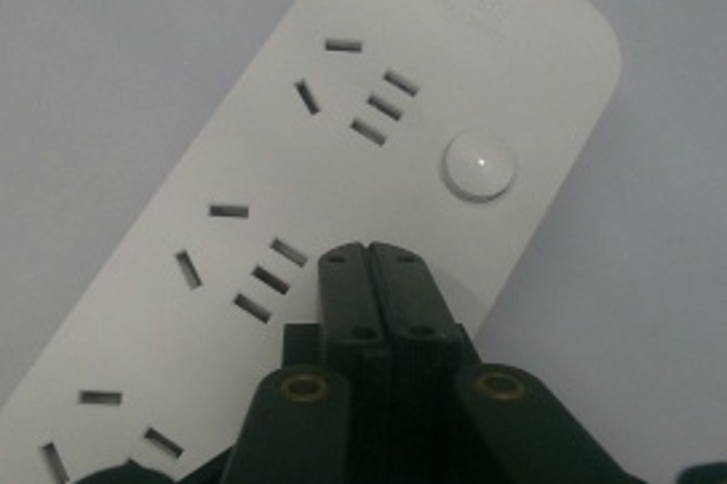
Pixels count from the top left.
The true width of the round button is 14 mm.
